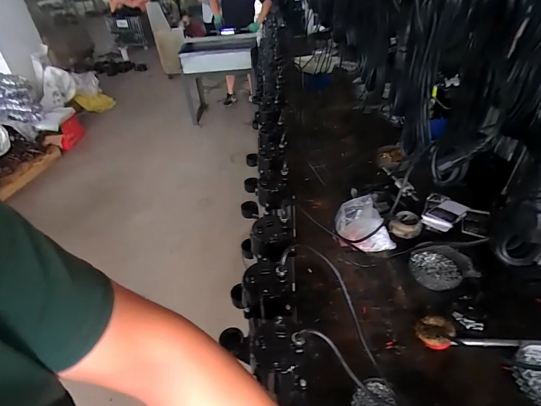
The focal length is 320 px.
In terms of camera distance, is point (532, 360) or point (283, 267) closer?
point (283, 267)

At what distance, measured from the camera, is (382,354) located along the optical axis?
0.71m

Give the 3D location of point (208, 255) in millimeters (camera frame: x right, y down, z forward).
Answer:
(-450, 381, 2348)

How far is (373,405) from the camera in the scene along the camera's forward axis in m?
0.61

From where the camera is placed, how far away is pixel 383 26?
89.1 cm

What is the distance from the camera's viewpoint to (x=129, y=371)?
33.0 centimetres

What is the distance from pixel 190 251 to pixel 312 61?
1.56 m

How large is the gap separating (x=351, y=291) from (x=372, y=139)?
0.72 metres

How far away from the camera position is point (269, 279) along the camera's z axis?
1.986 ft

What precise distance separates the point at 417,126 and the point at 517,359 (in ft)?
1.74

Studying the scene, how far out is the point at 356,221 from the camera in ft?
3.17

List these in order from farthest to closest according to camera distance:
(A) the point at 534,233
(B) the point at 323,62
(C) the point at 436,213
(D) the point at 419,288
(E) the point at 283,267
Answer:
1. (B) the point at 323,62
2. (C) the point at 436,213
3. (D) the point at 419,288
4. (E) the point at 283,267
5. (A) the point at 534,233

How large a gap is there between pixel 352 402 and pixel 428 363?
0.19 m

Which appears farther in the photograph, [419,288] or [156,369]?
[419,288]

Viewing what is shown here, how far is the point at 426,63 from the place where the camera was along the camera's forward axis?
26.50 inches

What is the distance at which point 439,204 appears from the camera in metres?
1.04

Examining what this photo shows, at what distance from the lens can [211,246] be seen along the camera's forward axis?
2353mm

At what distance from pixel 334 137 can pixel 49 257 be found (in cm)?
136.8

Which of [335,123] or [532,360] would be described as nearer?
[532,360]

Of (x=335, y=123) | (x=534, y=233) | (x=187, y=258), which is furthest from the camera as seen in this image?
(x=187, y=258)

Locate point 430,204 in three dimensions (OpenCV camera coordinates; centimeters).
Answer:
(51.9, 0.5, 105.4)

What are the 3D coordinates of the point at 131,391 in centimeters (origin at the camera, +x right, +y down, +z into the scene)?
(-14.7, 20.0, 34.5)

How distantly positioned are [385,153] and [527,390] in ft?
2.85
